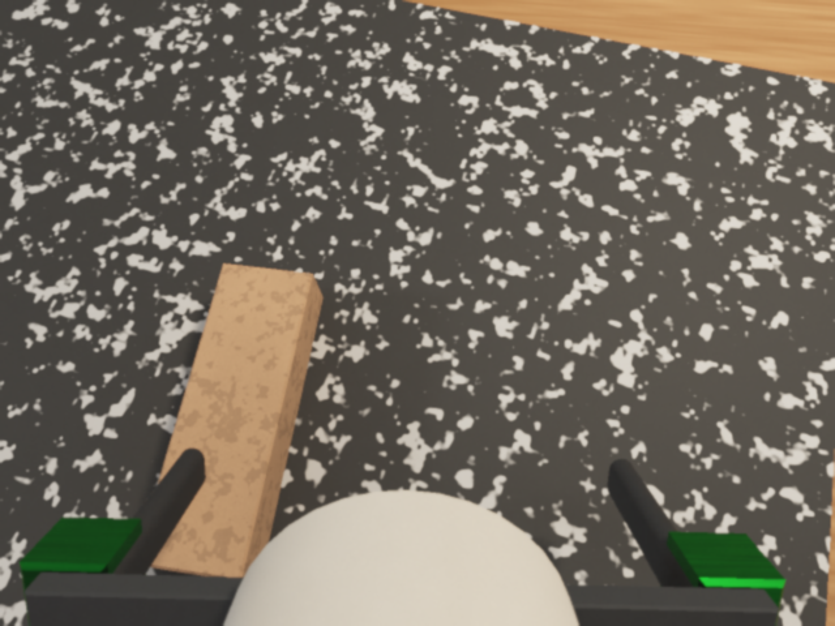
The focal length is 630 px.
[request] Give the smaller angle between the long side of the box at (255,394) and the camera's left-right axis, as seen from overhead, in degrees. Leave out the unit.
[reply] 82
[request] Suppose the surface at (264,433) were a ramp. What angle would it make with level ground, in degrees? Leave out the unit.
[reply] 0
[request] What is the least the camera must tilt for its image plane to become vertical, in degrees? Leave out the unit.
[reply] 67
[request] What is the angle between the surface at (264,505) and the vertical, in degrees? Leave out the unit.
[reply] 1
